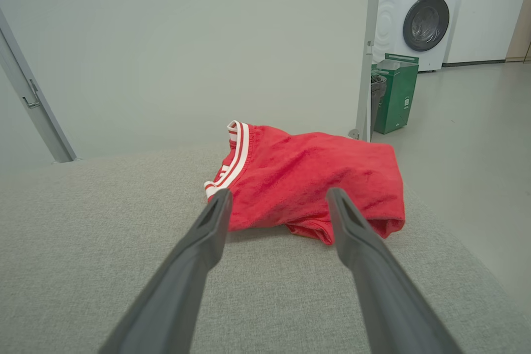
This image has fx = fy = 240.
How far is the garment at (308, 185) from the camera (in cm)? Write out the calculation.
Real size ≈ 18.9 cm
Endpoints: (217, 173), (402, 199)
Apparent size = √((402 − 217)² + (199 − 173)²) = 187 px
Depth = focal length × real size / apparent size = 240 × 18.9 / 187 = 24.3 cm
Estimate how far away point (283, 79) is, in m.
0.65
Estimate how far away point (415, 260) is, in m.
0.21
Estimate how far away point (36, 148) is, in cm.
71.4
